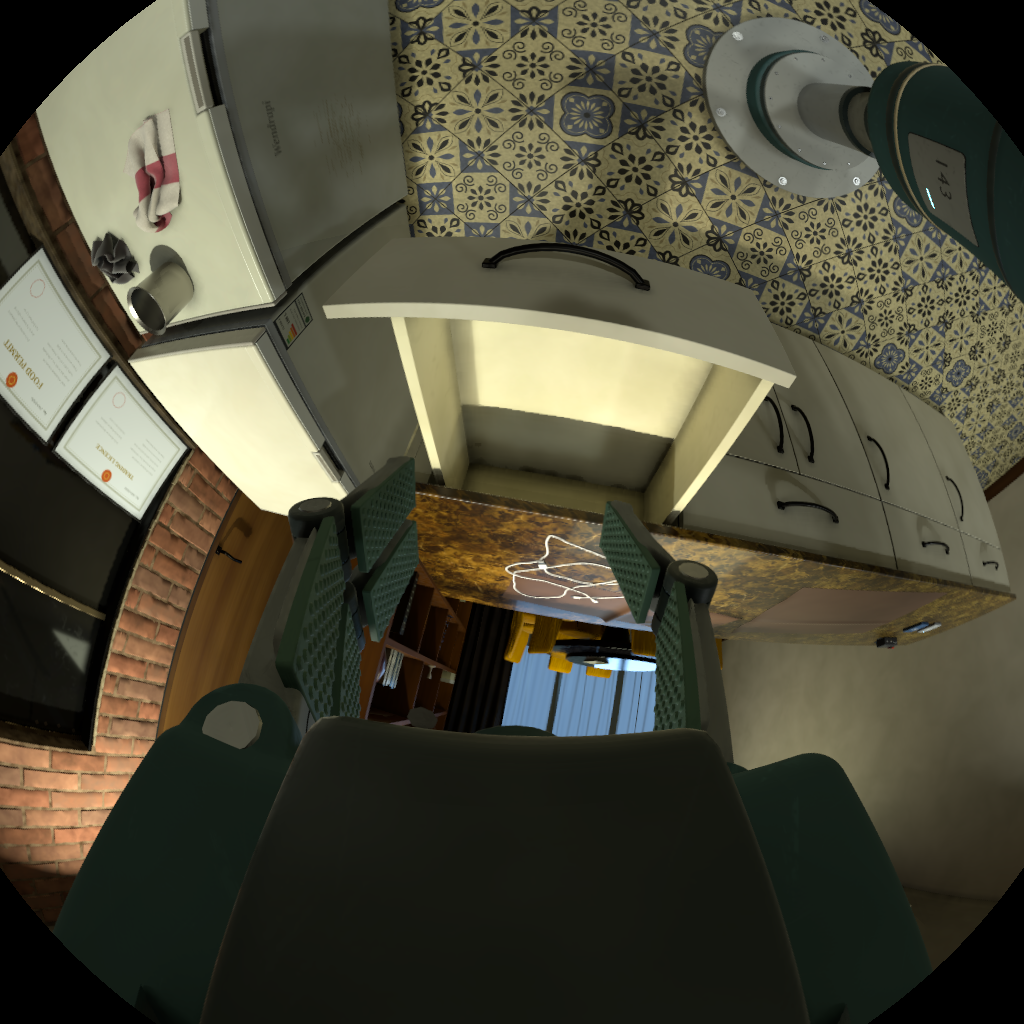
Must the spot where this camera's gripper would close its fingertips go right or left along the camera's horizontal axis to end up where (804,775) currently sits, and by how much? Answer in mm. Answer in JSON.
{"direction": "right", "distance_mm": 42}

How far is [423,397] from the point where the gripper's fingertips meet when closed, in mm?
332

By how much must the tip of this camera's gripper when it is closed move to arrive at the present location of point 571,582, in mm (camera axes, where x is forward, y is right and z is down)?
(634, 132, 144)

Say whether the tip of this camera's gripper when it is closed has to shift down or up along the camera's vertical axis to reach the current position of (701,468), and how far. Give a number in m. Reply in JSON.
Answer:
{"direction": "up", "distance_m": 0.069}

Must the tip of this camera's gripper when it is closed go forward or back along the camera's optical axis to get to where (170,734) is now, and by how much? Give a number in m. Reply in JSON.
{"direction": "back", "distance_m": 0.145}

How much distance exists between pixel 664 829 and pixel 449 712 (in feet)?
16.571

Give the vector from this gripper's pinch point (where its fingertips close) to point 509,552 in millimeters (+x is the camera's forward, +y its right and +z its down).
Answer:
(545, -4, 67)

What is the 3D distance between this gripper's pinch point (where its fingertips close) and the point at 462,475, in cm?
58.0

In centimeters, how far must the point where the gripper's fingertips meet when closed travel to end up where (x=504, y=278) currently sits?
28.5

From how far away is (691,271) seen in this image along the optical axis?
14.14 inches

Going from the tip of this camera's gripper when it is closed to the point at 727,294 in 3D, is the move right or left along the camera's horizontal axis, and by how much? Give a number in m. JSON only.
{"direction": "right", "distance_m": 0.253}

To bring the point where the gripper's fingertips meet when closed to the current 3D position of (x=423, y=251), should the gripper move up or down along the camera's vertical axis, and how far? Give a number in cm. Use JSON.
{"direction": "up", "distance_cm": 32.1}

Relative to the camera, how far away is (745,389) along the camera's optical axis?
1.134 ft

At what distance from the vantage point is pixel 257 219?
1.294ft

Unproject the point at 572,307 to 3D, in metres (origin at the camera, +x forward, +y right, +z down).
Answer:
(0.298, 0.054, -0.182)

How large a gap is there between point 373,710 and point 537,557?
93.18 inches

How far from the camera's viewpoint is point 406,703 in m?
2.531

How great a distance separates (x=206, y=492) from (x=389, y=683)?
65.48 inches

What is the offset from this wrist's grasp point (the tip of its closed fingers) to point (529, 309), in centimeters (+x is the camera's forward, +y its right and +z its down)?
(12.0, 1.7, -18.7)

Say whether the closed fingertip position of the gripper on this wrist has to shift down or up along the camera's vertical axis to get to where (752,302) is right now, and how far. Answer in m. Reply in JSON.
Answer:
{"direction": "up", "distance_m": 0.261}
